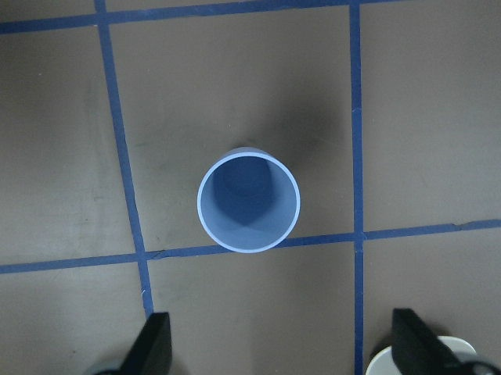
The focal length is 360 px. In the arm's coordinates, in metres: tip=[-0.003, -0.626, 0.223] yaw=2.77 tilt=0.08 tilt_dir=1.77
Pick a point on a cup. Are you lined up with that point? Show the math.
Cup: pixel (249, 200)
Going straight down, the gripper lands at: (256, 212)
Error right in the image ≈ -0.005 m
Error up in the image ≈ 0.005 m
Image right, in the arm's axes = (cos(yaw), sin(yaw)) = (cos(2.77), sin(2.77)) = (-0.932, 0.363)
Image up, in the arm's axes = (-sin(yaw), cos(yaw)) = (-0.363, -0.932)
Move = error right * image right + error up * image up = -0.005 * (-0.932, 0.363) + 0.005 * (-0.363, -0.932) = (0.003, -0.006) m
Target = tip + move = (-0.003, -0.626) + (0.003, -0.006) = (0.000, -0.632) m
Distance to move = sqrt(0.003^2 + (-0.006)^2) = 0.007 m
Lined up (within 0.02 m)? 0.007 < 0.02, so yes
